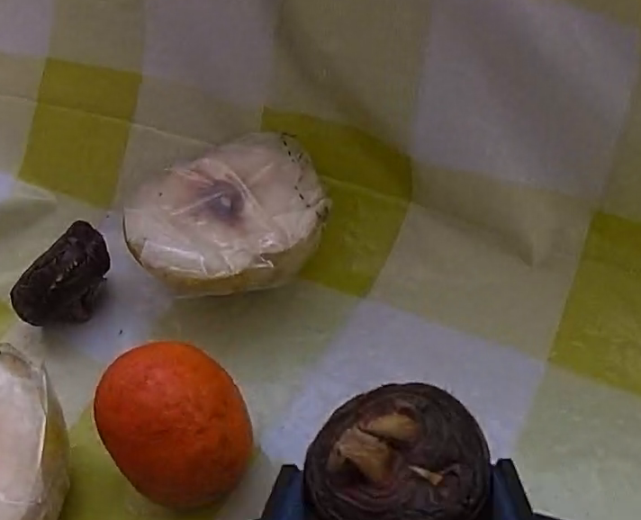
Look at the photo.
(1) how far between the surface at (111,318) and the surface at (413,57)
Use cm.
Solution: They're about 12.6 cm apart.
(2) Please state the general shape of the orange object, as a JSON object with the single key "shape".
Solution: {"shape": "rounded"}
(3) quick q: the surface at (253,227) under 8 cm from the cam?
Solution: no
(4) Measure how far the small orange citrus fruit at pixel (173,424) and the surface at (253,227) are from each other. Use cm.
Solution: Somewhere around 6.6 cm.
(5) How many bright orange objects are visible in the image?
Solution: One
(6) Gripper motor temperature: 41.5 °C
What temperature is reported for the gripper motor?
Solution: The reported gripper motor temperature is 41.5 °C.
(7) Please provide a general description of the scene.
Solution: Several items of produce rest on a checked cloth in green, white and beige tones. They include a rounded orange fruit, pale pieces that appear to be wrapped in clear film, and dark, shrivelled items. One of the dark items is at the bottom edge, between the black jaws of a gripper.
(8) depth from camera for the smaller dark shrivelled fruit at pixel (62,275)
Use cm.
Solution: Its depth is about 16.3 cm.
